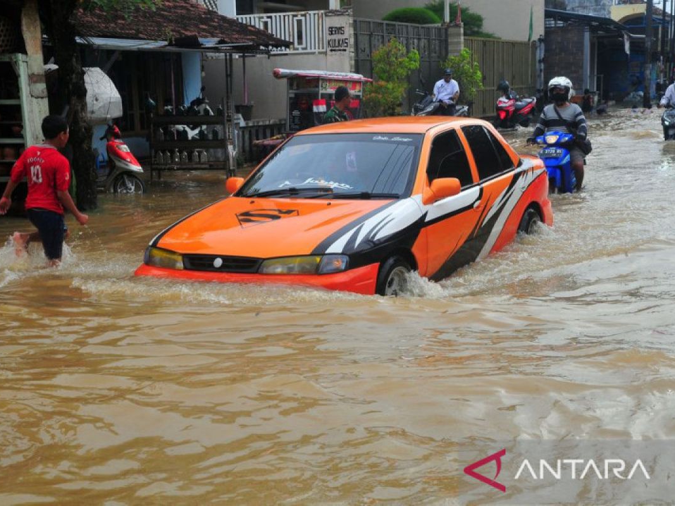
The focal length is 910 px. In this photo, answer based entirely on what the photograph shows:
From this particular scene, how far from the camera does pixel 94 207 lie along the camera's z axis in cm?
1272

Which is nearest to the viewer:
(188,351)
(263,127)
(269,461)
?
(269,461)

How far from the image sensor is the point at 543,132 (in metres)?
12.6

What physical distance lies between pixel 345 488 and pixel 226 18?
17337 mm

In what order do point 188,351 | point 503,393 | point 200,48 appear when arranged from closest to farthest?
1. point 503,393
2. point 188,351
3. point 200,48

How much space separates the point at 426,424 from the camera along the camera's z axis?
160 inches

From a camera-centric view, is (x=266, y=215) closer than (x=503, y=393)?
No

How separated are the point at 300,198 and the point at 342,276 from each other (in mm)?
1246

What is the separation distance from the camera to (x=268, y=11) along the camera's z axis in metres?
31.2

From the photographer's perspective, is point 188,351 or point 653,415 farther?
point 188,351

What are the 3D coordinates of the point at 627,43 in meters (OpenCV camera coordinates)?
(13.88, -10.03, 43.58)

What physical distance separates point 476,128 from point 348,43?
48.3 feet

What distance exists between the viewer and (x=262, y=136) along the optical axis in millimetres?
20024

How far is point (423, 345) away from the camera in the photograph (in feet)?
17.5

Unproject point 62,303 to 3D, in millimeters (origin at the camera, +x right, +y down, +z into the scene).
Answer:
(-1970, 360, 6546)

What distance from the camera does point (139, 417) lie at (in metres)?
4.19

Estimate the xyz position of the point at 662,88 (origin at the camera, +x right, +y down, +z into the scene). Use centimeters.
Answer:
(1534, -774, 4298)

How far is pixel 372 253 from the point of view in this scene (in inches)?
247

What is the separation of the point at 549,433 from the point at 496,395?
486mm

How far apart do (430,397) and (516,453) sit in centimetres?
70

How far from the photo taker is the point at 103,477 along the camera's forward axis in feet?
11.9

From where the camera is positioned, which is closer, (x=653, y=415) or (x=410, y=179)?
(x=653, y=415)

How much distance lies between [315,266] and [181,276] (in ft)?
3.38
